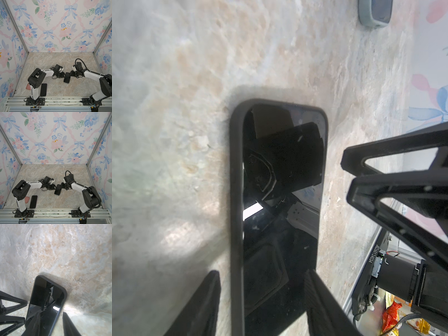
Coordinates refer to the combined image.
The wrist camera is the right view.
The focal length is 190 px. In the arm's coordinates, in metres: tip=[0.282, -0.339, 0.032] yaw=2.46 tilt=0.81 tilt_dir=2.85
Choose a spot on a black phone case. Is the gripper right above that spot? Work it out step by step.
Black phone case: at (236, 203)
Where the gripper would land: (244, 268)
Gap right in the picture: about -0.002 m
Gap up in the picture: about 0.034 m
Picture right, in the arm's axes = (cos(yaw), sin(yaw)) = (cos(2.46), sin(2.46)) = (-0.777, 0.630)
Picture up, in the arm's axes = (-sin(yaw), cos(yaw)) = (-0.630, -0.777)
Move = gap right * picture right + gap up * picture up = -0.002 * (-0.777, 0.630) + 0.034 * (-0.630, -0.777) = (-0.020, -0.028) m
Target = tip + move = (0.282, -0.339) + (-0.020, -0.028) = (0.262, -0.367) m
Length of the move = sqrt((-0.020)^2 + (-0.028)^2) = 0.034 m
Lined up (within 0.02 m)? 0.034 >= 0.02, so no
